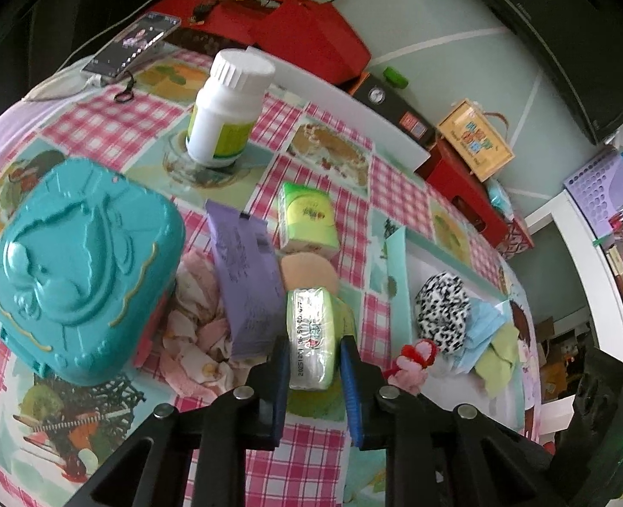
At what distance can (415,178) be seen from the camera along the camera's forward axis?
1.405 feet

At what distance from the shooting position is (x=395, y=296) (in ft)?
0.768

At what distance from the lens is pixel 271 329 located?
14.9 cm

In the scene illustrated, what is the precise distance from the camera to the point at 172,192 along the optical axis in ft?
0.618

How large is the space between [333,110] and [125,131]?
0.353 m

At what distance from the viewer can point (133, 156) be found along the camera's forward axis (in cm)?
18.3

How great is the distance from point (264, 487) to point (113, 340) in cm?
13.4

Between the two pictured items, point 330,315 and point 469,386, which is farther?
point 469,386

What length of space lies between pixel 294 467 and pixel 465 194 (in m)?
0.634

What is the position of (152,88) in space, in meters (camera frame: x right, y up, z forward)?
(-0.195, 0.210, 0.232)

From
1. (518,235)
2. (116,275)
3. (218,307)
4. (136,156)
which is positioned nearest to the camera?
(116,275)

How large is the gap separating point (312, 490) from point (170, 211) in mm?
188

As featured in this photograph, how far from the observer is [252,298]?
15.3cm

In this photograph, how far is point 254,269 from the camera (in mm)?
169

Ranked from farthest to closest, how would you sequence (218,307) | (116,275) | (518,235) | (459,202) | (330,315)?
(518,235) > (459,202) > (218,307) > (330,315) > (116,275)

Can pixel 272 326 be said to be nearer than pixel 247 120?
Yes

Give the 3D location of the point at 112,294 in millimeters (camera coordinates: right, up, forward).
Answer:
(-63, -11, 65)

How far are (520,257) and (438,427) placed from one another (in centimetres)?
129.9

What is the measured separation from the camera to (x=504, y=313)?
36.1cm

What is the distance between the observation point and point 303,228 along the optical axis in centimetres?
20.5

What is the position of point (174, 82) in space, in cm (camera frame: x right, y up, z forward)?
(-17.8, 22.9, 25.5)

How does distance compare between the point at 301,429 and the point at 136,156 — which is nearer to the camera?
the point at 301,429

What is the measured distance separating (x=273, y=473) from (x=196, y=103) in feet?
0.914
